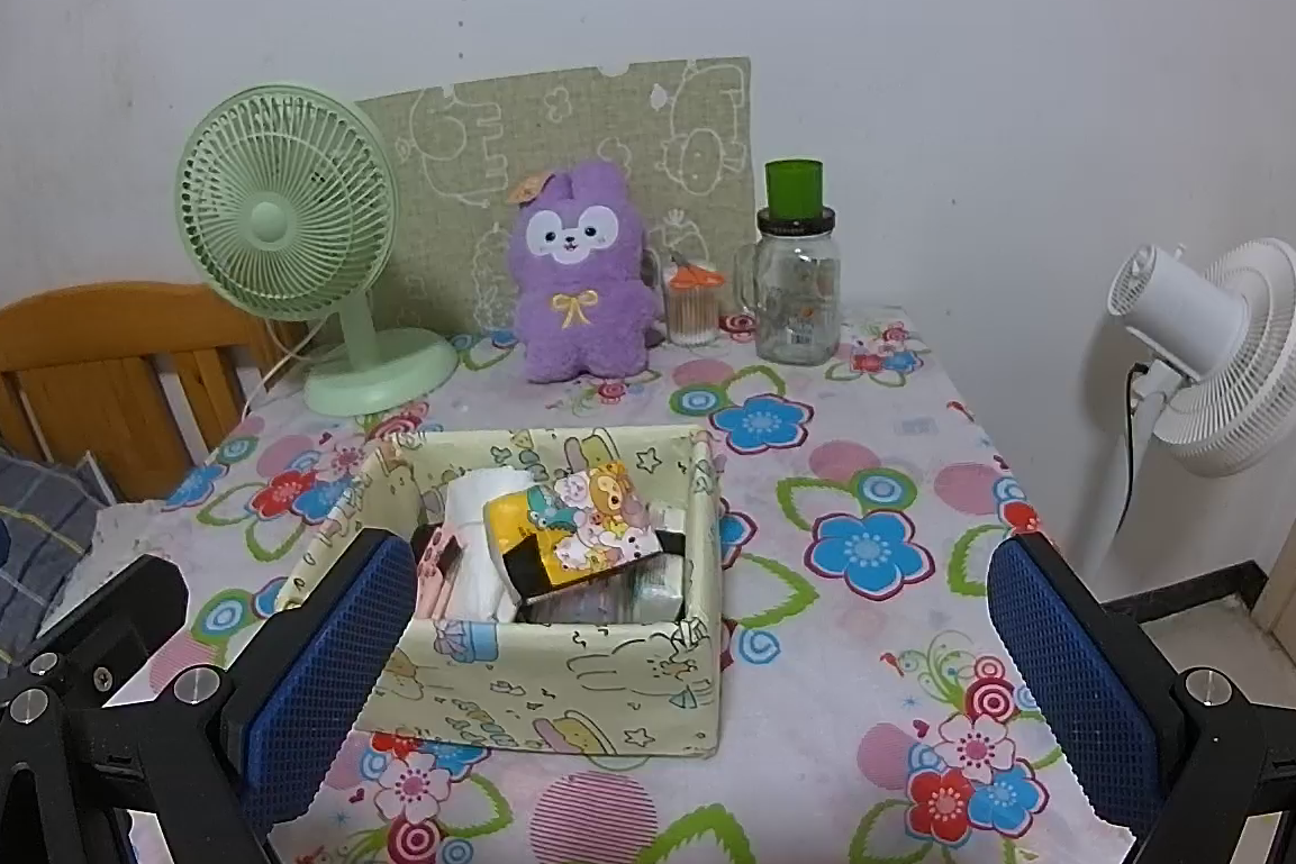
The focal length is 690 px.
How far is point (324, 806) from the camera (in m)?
0.247
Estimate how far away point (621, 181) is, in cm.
69.7
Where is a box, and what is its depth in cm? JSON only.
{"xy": [509, 688], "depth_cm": 26.1}
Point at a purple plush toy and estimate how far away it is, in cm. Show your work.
Position in the image: (578, 236)
Edges: (515, 279), (639, 266)
Apparent size = sqrt((639 - 515)^2 + (279 - 266)^2) = 125 px
Physical size ≈ 12.2 cm
Distance from the camera = focal length * physical size / apparent size = 690 * 12.2 / 125 = 67.3 cm
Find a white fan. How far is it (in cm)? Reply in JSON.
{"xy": [1245, 333], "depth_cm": 58.2}
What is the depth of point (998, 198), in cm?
73.8
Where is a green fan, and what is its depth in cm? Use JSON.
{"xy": [284, 180], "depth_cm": 48.4}
